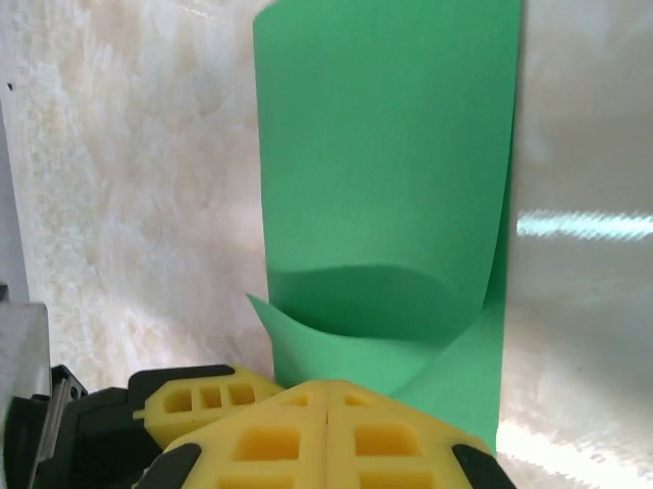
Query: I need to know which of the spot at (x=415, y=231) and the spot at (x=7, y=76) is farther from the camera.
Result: the spot at (x=7, y=76)
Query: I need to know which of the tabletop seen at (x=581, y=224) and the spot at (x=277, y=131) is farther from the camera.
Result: the spot at (x=277, y=131)
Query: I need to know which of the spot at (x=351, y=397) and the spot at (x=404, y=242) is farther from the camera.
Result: the spot at (x=404, y=242)
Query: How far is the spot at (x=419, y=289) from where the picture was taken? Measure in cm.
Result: 12.2 centimeters
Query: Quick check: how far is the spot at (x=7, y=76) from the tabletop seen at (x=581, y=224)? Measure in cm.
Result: 58.8 centimeters
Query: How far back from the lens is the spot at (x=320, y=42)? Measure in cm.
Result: 13.5 centimeters
